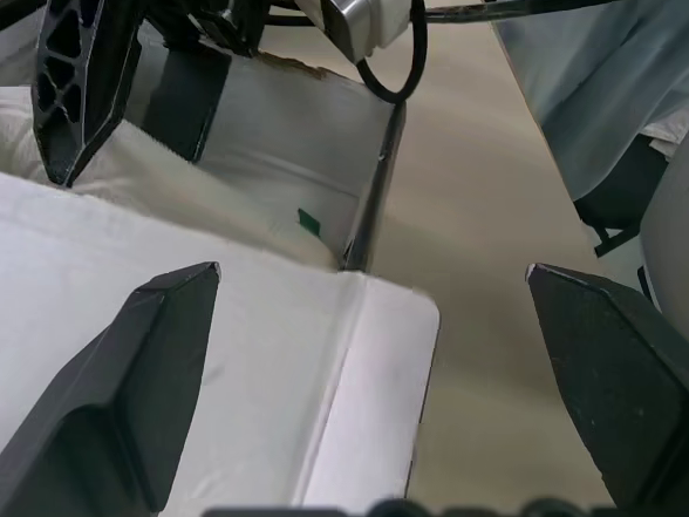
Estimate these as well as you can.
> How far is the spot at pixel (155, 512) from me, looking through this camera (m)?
The distance from the camera to the spot at pixel (155, 512) is 0.07 metres.
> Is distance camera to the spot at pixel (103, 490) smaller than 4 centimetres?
no
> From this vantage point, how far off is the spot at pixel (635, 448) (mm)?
The spot at pixel (635, 448) is at a depth of 69 millimetres.
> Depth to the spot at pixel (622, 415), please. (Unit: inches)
The spot at pixel (622, 415) sits 3 inches from the camera.
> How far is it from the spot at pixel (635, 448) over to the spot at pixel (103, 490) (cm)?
Going straight from the spot at pixel (635, 448) to the spot at pixel (103, 490) covers 8 centimetres.
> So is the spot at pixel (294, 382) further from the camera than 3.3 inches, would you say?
yes
